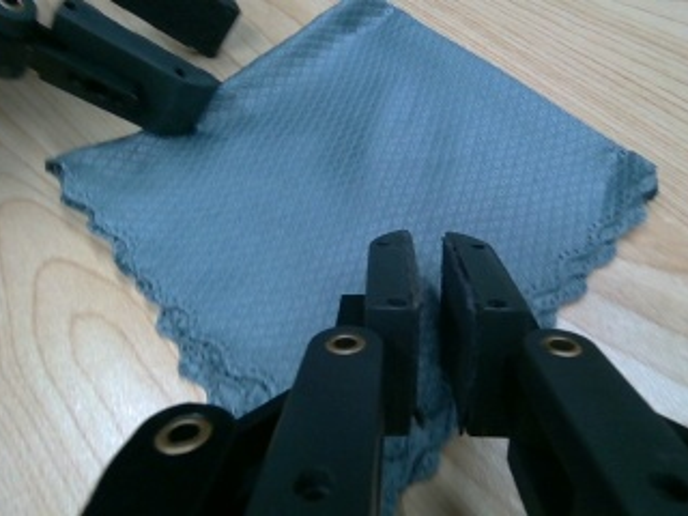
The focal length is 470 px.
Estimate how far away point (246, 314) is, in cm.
10.2
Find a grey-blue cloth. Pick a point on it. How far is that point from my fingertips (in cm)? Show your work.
Where the fingertips would meet: at (425, 285), depth ≈ 11.2 cm
Grey-blue cloth: at (368, 136), depth ≈ 14.2 cm
Forward = object depth - fingertip depth = 14.2 - 11.2 = 3.0 cm
Right of the fingertips ≈ -1.5 cm
Down from the fingertips ≈ -4.3 cm
Distance = √(forward² + right² + down²) = √(3.0² + (-1.5)² + (-4.3)²) = 5.5 cm
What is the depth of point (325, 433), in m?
0.053
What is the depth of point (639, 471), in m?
0.047
